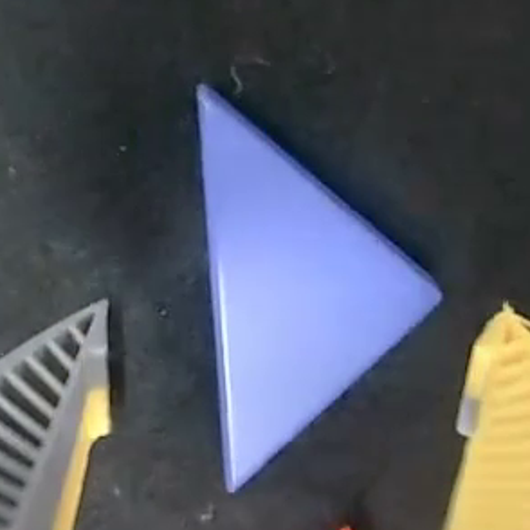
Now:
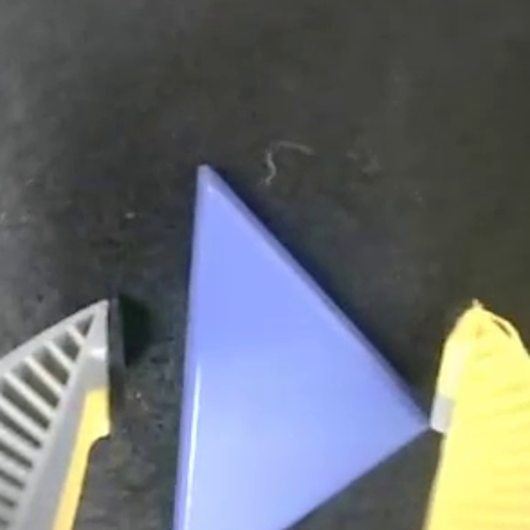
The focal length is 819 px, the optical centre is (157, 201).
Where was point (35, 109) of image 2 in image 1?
[21, 71]
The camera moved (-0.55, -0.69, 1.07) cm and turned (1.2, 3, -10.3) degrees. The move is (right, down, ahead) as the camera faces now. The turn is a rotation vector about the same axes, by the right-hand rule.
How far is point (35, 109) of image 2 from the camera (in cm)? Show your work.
Match in image 1: (21, 71)
Lens distortion: small
Without the rotation = (21, 71) rotated by (-1.2, -3, 10.3) degrees = (1, 61)
Shift in y = 61 - 109 = -48 px
Pixels from centre = 61 - 201 = -140 px
Depth = (focal length × move down - pixels from centre × move ahead) / shift = (819 × (-0.69) - (-140) × 1.07) / (-48) = (-565.11 - (-149.8)) / (-48) = -415.31 / (-48) = 8.7 cm
